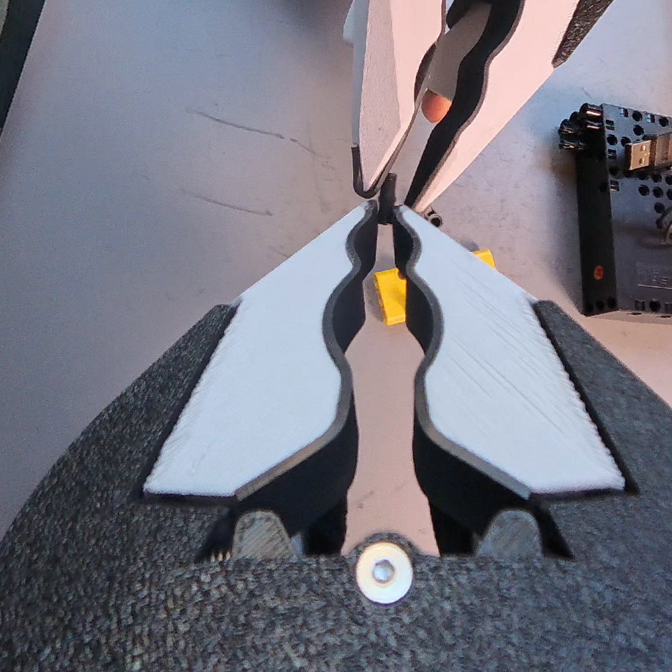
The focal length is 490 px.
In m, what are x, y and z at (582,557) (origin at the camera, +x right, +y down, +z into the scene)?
(0.029, 0.025, 0.059)

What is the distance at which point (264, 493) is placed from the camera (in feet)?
0.228

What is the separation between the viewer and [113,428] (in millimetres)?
79

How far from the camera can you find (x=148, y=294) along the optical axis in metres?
0.202

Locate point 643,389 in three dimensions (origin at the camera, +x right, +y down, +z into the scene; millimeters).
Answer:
(50, 8, 75)

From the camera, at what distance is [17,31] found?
0.675 ft

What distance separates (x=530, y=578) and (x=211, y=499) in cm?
4.0

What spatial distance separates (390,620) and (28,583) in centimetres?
4.1

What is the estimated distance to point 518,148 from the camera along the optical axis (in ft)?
0.758

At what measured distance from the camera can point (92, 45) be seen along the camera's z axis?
20.4 cm

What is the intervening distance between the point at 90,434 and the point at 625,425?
0.078 m

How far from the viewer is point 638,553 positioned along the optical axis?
0.059 metres

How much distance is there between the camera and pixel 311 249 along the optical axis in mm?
112

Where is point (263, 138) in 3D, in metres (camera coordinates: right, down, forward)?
(-0.032, -0.091, 0.212)

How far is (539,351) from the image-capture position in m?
0.083
